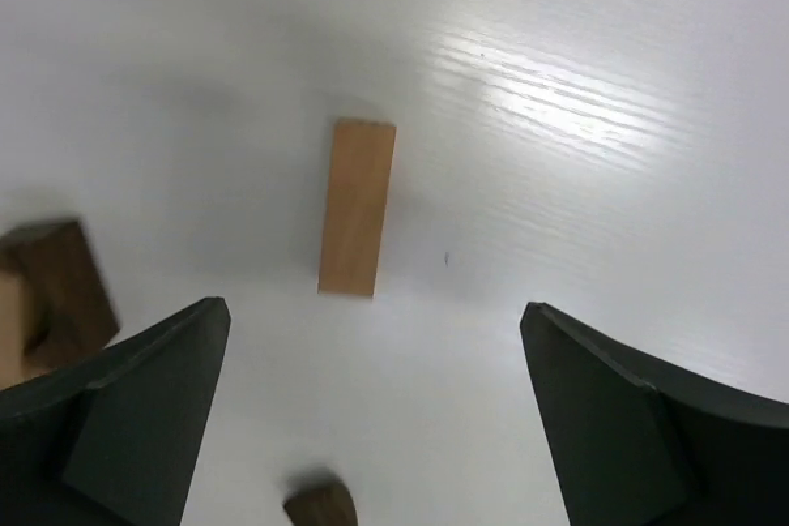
1. What's the horizontal offset of the loose dark brown cube from the tool tip in this view?
A: left 3 cm
B: right 3 cm
A
2. How far in front of the end effector tip, along its axis, is the tan bar?
A: 3 cm
B: 7 cm
B
